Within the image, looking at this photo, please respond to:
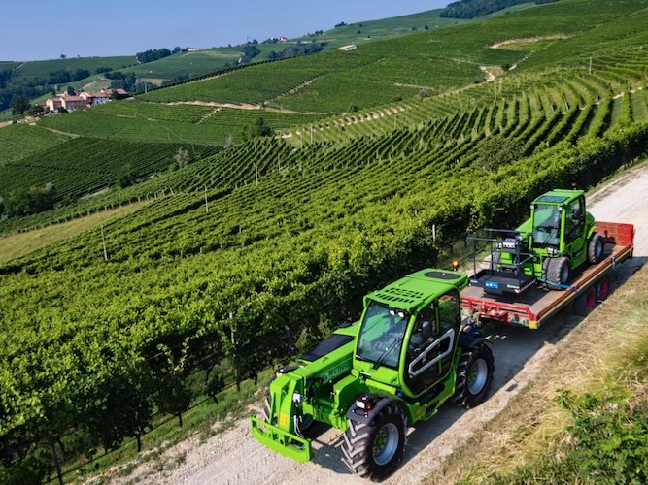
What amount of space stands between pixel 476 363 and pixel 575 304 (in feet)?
14.8

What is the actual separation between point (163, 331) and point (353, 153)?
177 ft

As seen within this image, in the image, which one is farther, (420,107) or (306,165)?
(420,107)

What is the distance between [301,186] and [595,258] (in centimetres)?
4167

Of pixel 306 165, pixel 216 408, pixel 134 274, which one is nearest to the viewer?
pixel 216 408

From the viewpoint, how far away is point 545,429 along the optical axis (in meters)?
7.63

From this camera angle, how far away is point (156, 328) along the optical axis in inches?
507

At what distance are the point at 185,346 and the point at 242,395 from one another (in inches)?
70.9

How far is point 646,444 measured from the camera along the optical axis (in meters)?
5.84

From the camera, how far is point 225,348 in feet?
41.5

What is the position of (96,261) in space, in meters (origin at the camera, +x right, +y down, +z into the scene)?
(-18.52, 1.54, 41.18)

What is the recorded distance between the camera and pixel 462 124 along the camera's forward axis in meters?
59.1

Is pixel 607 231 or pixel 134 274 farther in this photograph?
pixel 134 274

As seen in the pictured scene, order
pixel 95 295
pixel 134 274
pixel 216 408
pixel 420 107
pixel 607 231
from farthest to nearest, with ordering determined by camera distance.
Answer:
pixel 420 107 > pixel 134 274 > pixel 95 295 > pixel 607 231 > pixel 216 408

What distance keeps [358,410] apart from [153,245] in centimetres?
3623

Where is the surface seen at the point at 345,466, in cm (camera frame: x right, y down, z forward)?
(32, 388, 932)

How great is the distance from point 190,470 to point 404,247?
1004 cm

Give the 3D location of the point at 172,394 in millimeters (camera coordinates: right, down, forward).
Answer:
(-3429, 3402, 11596)

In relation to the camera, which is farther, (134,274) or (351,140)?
(351,140)

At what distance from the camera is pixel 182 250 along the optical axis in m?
39.3

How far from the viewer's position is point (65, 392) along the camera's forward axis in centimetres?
995

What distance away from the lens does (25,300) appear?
101 feet

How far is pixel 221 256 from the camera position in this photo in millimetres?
29806
